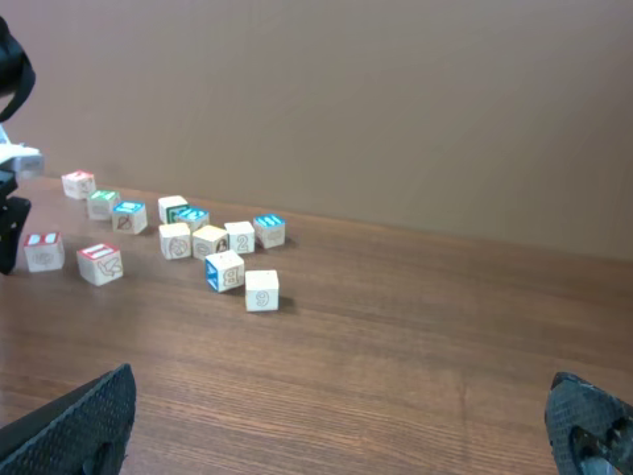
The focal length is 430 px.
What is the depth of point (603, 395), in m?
0.08
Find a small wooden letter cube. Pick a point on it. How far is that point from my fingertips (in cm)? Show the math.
Where the fingertips would meet: at (340, 393), depth ≈ 9.5 cm
Small wooden letter cube: at (261, 279), depth ≈ 41.7 cm
Forward = object depth - fingertip depth = 41.7 - 9.5 = 32.2 cm
Right of the fingertips ≈ -7.7 cm
Down from the fingertips ≈ 0.6 cm
Straight-line distance = √(forward² + right² + down²) = √(32.2² + (-7.7)² + 0.6²) = 33.1 cm
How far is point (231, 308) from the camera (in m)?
0.42
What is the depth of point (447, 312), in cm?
44.8
